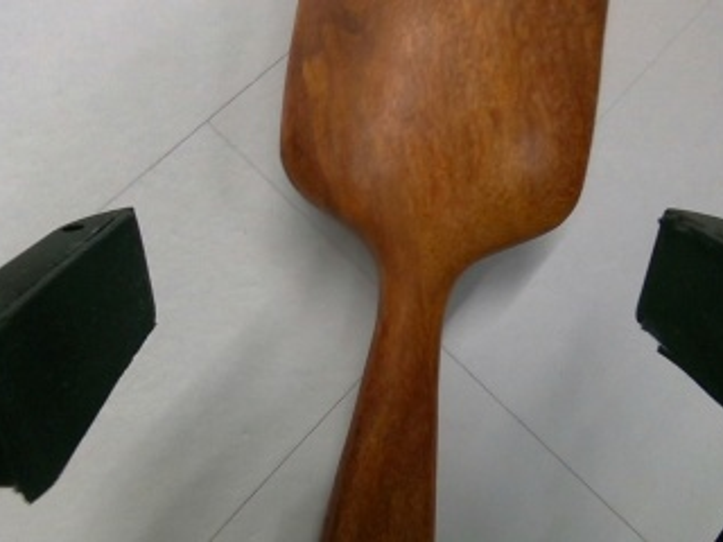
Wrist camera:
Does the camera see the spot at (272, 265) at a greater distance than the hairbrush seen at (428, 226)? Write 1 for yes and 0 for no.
1
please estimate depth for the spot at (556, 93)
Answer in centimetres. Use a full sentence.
Along the camera's viewing axis, the spot at (556, 93) is 10.7 cm out.
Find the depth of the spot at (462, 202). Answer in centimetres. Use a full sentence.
The z-distance from the camera to the spot at (462, 202) is 11.5 cm.
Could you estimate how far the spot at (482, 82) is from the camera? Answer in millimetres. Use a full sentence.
Relative to the camera, the spot at (482, 82) sits at a depth of 98 mm.
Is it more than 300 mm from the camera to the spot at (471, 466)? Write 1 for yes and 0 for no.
0
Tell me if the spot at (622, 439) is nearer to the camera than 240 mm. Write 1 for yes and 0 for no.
1
